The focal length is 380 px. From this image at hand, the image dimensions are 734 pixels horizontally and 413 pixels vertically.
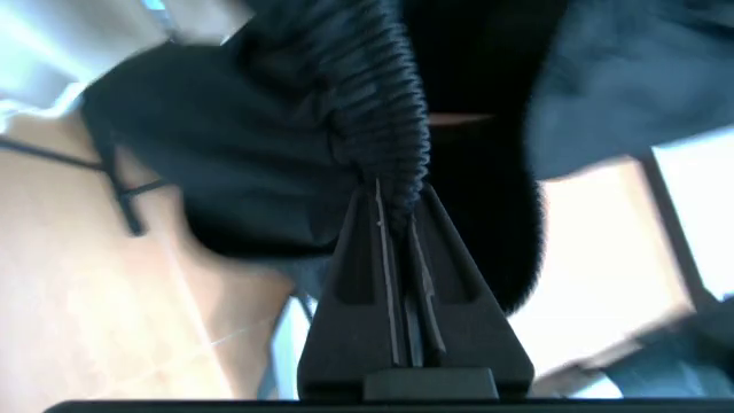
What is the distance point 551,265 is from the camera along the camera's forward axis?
1.36m

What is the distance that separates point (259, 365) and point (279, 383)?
0.18m

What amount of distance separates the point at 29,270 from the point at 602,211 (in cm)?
190.9

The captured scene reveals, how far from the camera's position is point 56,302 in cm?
105.5

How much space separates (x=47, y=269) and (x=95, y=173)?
0.30m

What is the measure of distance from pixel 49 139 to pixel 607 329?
1947 mm

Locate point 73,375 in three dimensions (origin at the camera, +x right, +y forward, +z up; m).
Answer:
(-0.845, 1.054, -0.483)

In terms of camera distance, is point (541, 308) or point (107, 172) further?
point (541, 308)

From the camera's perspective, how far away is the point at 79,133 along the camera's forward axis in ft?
3.51

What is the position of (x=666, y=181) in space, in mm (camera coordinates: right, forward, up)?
(1139, 1408, 99)

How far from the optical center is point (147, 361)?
1.09 metres

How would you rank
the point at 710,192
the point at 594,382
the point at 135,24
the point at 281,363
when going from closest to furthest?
1. the point at 594,382
2. the point at 135,24
3. the point at 281,363
4. the point at 710,192

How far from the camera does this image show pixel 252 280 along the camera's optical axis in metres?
1.15

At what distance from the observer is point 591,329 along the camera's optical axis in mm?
1366

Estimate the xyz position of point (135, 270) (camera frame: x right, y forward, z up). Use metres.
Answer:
(-0.691, 1.099, -0.186)

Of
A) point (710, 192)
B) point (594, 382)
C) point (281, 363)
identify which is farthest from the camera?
point (710, 192)

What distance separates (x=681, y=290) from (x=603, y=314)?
1.171 ft

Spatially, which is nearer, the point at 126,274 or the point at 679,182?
the point at 126,274

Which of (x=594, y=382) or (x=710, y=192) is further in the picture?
(x=710, y=192)

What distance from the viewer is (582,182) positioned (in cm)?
141.7

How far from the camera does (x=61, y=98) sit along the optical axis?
3.300 ft

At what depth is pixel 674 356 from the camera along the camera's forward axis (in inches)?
15.51

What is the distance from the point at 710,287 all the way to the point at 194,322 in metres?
1.84
